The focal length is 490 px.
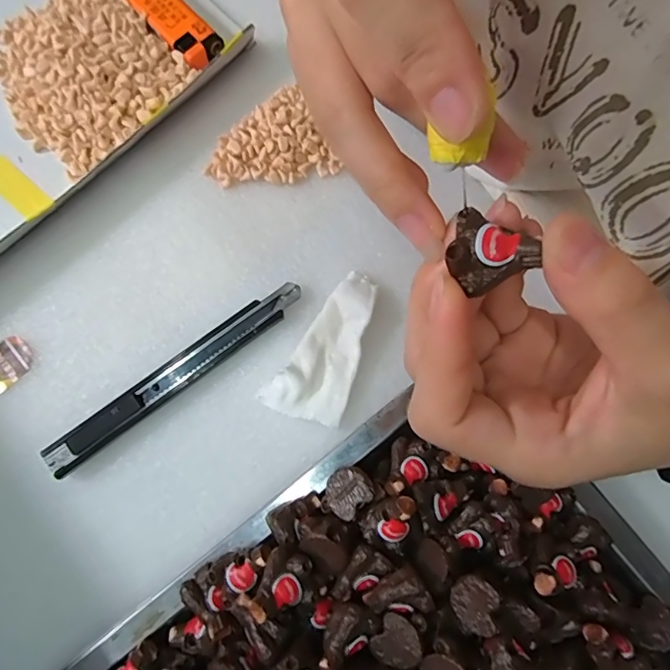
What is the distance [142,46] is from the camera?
0.252 metres

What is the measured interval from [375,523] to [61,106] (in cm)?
24.4

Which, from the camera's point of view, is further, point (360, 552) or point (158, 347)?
point (158, 347)

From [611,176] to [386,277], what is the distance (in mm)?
102

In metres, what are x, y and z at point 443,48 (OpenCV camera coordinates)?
(0.023, -0.061, 0.105)

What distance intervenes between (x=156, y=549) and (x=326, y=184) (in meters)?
0.192

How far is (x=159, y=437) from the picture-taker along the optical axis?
0.750 ft

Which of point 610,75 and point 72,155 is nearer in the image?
point 610,75

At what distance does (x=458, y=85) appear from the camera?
0.355 ft

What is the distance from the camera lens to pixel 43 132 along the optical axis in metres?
0.248

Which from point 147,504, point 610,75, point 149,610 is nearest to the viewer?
point 610,75

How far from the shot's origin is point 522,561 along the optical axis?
0.652 ft

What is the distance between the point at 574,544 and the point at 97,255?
0.832ft

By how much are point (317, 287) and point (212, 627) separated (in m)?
0.150

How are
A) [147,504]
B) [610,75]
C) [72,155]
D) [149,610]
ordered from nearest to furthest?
[610,75]
[149,610]
[147,504]
[72,155]

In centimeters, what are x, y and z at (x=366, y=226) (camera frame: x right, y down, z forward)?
(1.6, -5.5, 25.0)

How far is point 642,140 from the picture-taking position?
0.174 meters

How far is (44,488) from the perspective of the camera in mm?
228

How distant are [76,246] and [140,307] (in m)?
0.045

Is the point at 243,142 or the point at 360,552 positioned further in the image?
the point at 243,142

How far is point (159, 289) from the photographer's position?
0.244 m

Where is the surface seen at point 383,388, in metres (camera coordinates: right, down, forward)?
(0.023, 0.026, 0.237)

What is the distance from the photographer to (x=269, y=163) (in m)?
0.251
